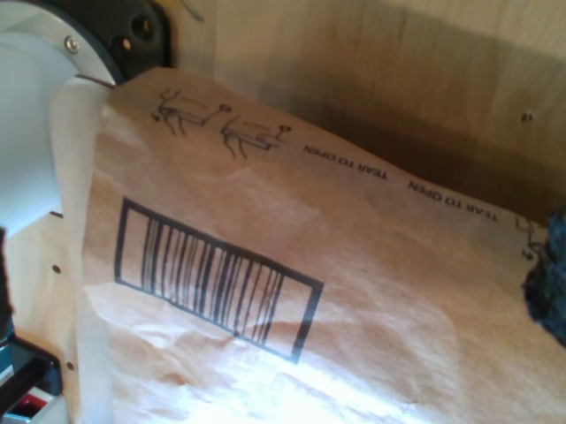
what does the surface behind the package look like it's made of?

It looks like light-coloured wood.

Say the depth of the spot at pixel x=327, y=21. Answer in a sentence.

It's 23.4 cm away.

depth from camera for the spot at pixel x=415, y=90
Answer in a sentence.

The camera is 23.3 cm from the spot at pixel x=415, y=90.

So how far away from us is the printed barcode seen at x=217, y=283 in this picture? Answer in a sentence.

It's 18.4 cm away.

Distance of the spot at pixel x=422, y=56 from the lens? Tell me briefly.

22.5 cm or so.

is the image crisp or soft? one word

Soft

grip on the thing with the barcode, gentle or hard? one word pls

Gentle

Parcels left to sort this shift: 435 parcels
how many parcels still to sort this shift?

There are 435 parcels left to sort.

